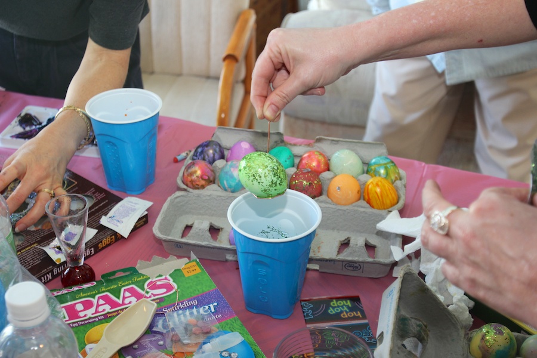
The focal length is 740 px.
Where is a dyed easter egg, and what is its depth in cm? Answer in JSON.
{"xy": [262, 175], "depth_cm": 75.2}
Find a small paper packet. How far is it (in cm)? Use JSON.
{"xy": [125, 215], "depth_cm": 84.5}
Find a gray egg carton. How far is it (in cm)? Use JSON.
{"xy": [335, 227], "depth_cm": 86.2}
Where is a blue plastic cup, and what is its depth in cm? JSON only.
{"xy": [274, 248], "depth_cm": 69.3}
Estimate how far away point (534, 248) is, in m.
0.590
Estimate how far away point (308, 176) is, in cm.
87.0
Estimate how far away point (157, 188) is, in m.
0.917
